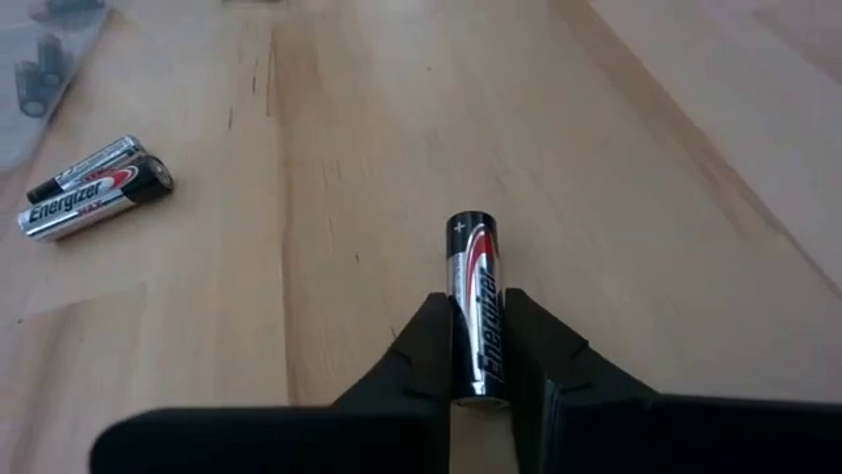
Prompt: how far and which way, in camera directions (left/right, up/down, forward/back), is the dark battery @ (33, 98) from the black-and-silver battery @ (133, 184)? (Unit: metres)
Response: 0.084 m left; 0.049 m up; 0.051 m forward

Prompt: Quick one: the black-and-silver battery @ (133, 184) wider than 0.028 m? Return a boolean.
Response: False

